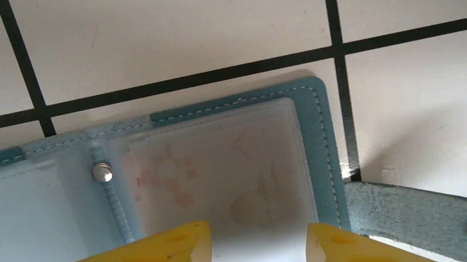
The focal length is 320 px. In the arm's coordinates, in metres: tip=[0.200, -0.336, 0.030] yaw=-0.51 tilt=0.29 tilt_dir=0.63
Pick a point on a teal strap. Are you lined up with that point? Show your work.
Teal strap: at (424, 220)
Spot straight below the gripper: (254, 216)
Error right in the picture ≈ 0.053 m
Error up in the picture ≈ 0.001 m
Picture right, in the arm's axes = (cos(yaw), sin(yaw)) = (cos(-0.51), sin(-0.51)) = (0.873, -0.488)
Picture up, in the arm's axes = (-sin(yaw), cos(yaw)) = (0.488, 0.873)
Move = error right × picture right + error up × picture up = 0.053 × (0.873, -0.488) + 0.001 × (0.488, 0.873) = (0.047, -0.025) m
Target = tip + move = (0.200, -0.336) + (0.047, -0.025) = (0.247, -0.361) m
Distance to move = √(0.047² + (-0.025)²) = 0.053 m
Lined up (within 0.02 m)? 0.053 ≥ 0.02, so no
